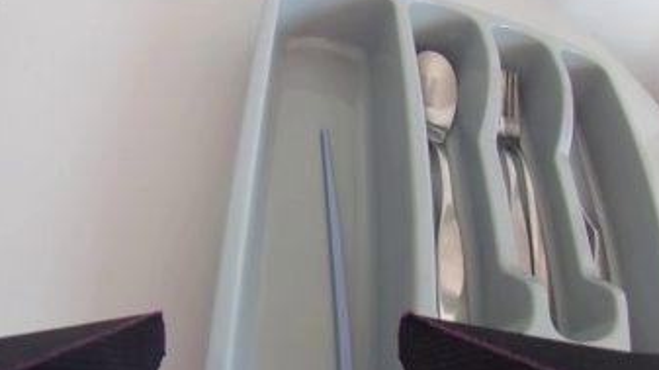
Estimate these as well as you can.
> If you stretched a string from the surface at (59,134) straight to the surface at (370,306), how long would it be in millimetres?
210 millimeters
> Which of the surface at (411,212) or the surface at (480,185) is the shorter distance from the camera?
The surface at (411,212)
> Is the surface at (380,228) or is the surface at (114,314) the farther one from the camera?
The surface at (380,228)
